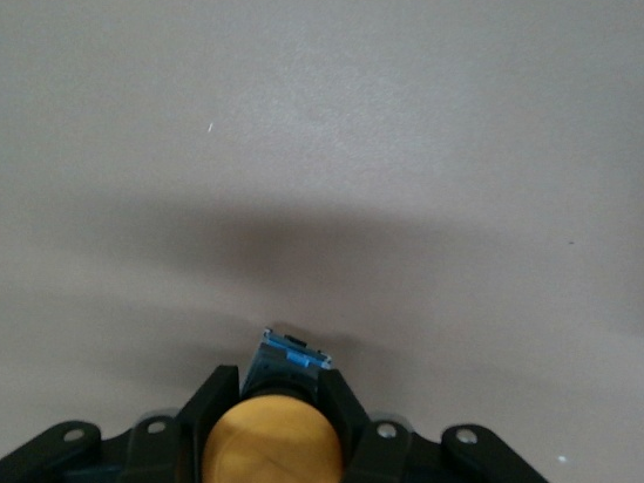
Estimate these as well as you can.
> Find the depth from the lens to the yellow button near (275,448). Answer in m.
0.114 metres
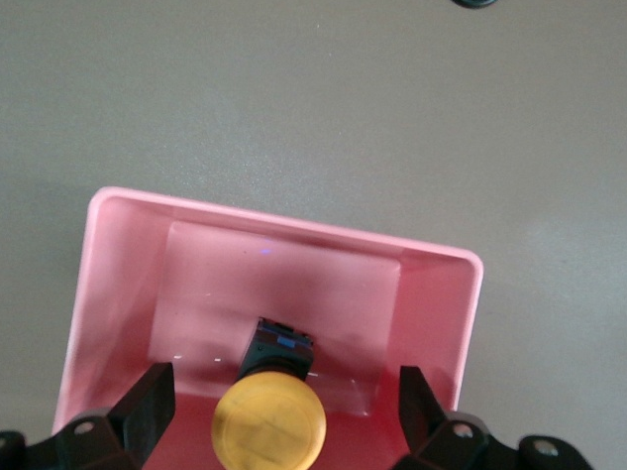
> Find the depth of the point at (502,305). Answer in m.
0.221 metres
